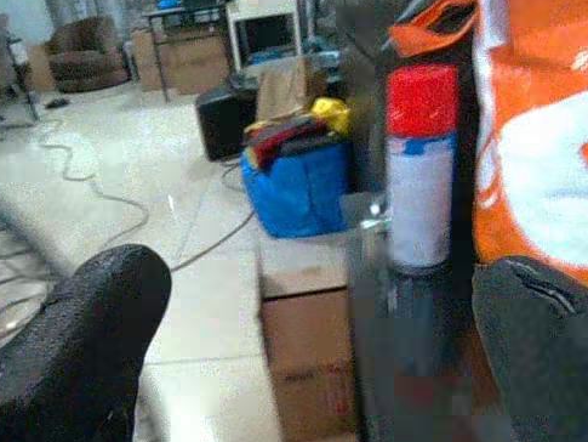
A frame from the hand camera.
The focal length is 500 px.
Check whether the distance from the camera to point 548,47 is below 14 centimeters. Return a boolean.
false
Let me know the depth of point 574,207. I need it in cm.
The camera is 33.1 centimeters from point 574,207.
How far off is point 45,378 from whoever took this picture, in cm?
Approximately 5.9 centimeters.
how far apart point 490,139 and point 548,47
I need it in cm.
Estimated: 8.4 centimeters.
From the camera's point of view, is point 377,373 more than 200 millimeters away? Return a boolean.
true
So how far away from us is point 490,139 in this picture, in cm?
Somewhere near 38.8 centimeters.
